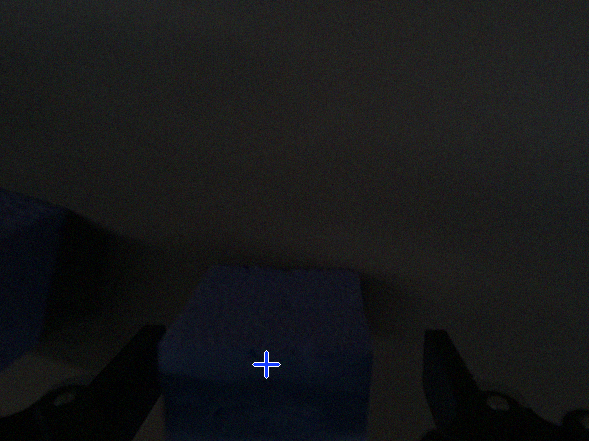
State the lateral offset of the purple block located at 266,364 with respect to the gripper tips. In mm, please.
Left: 4mm.
